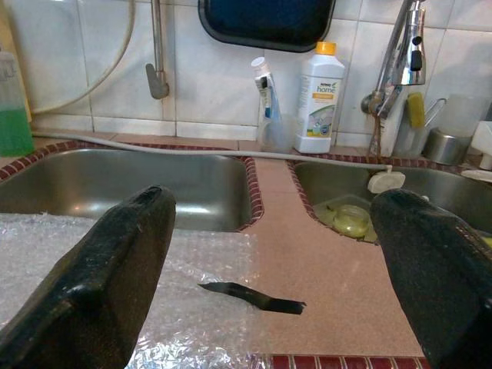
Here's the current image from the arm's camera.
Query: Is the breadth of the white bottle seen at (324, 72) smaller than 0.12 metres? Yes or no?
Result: Yes.
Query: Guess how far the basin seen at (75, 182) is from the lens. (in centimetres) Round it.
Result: Approximately 65 centimetres.
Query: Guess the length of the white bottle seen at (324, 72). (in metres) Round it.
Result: Approximately 0.23 metres.
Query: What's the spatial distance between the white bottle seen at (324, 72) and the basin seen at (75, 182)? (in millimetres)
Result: Approximately 560 millimetres.
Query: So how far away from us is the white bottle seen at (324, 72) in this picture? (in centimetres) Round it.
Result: Approximately 61 centimetres.
